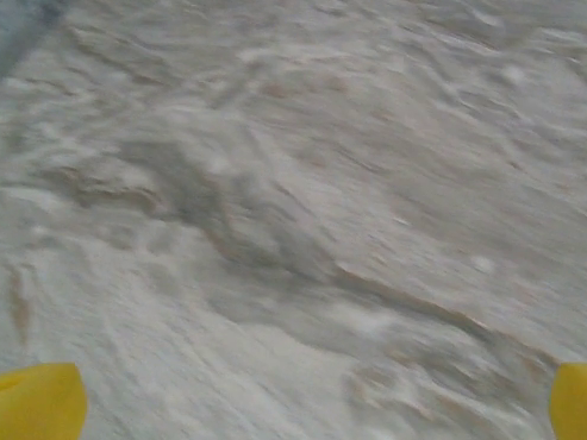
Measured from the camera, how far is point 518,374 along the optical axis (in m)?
0.241

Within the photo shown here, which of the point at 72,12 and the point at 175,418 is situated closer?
the point at 175,418

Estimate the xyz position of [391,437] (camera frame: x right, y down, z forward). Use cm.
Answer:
(4.8, 10.6, 22.7)

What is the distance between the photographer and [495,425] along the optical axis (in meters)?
0.229

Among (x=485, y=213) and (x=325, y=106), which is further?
(x=325, y=106)

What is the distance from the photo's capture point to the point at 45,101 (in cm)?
34.1

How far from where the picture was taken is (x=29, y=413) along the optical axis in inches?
3.10

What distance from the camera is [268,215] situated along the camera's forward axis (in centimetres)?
29.2

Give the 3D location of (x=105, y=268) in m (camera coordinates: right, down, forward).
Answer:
(-0.109, 0.028, 0.275)

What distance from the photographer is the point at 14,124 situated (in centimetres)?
33.0

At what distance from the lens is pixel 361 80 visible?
1.152ft

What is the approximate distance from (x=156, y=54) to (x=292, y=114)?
12.4 cm

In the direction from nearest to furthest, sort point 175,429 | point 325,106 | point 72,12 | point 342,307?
point 175,429 → point 342,307 → point 325,106 → point 72,12

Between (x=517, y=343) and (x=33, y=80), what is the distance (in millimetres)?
374

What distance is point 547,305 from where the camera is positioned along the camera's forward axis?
26.0cm

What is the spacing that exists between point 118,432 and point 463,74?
33.1cm

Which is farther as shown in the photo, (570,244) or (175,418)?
(570,244)

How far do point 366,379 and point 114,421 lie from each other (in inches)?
5.00

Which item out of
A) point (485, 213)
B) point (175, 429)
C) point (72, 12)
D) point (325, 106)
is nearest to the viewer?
point (175, 429)

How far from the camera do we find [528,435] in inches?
8.90

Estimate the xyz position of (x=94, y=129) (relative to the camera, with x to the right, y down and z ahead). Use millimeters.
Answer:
(-138, -63, 327)

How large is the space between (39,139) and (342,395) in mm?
260

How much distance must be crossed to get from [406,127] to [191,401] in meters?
0.224
